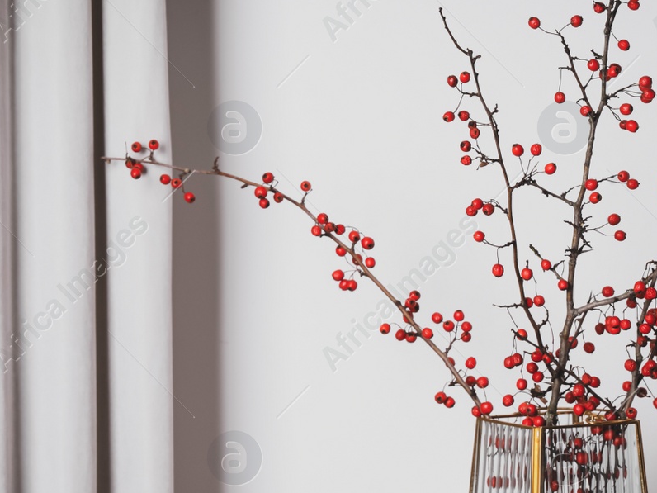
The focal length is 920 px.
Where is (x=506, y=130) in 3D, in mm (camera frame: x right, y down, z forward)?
(265, -172, 1362)

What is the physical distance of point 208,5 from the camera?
140 cm

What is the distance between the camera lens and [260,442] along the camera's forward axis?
135 centimetres

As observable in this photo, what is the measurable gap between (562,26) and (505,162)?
0.22 m

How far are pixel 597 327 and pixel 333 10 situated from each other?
65 centimetres

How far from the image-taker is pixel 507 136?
1362mm

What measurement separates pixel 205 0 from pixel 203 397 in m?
0.59

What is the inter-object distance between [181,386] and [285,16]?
1.87 feet

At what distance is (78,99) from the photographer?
1.21 meters

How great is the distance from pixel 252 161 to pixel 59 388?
43 cm

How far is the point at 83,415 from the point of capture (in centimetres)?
118

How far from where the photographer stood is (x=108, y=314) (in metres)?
1.23

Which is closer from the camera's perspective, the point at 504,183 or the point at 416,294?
the point at 416,294

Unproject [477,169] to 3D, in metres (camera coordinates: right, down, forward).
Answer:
(0.22, -0.11, 1.35)

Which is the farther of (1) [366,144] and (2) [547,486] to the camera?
(1) [366,144]

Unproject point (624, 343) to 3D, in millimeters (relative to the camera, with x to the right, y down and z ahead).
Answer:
(434, 141, 1315)

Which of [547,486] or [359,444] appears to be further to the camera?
[359,444]

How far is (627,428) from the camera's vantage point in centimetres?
104

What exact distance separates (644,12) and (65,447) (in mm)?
1025

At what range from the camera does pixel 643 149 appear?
1348 millimetres

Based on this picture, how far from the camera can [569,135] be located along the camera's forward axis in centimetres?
136
